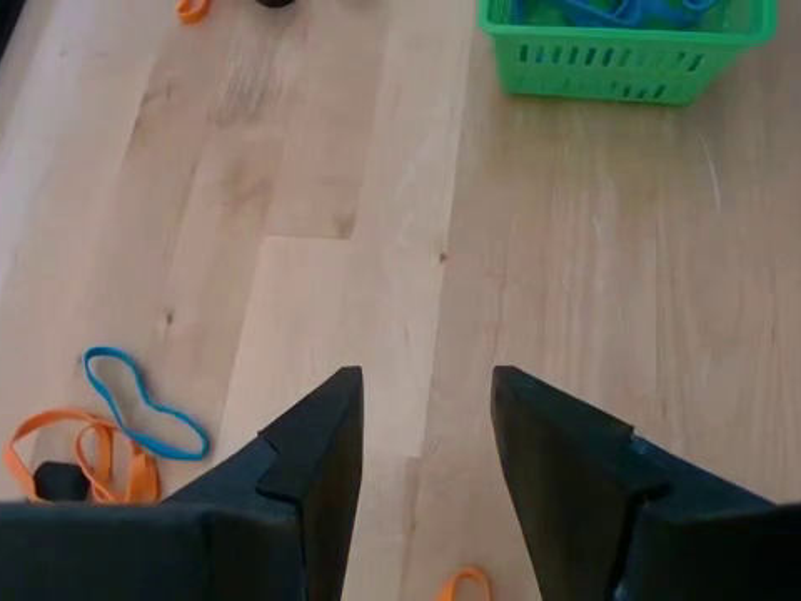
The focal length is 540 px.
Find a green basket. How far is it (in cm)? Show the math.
Location: (629, 65)
Endpoints: (496, 52), (740, 52)
Apparent span = 740 − 496 = 244 px
Real span ≈ 9.5 cm
Distance = focal length × real span / apparent span = 540 × 9.5 / 244 = 21.0 cm
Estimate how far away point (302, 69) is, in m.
0.305
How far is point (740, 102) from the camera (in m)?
0.256
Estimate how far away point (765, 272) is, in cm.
23.1
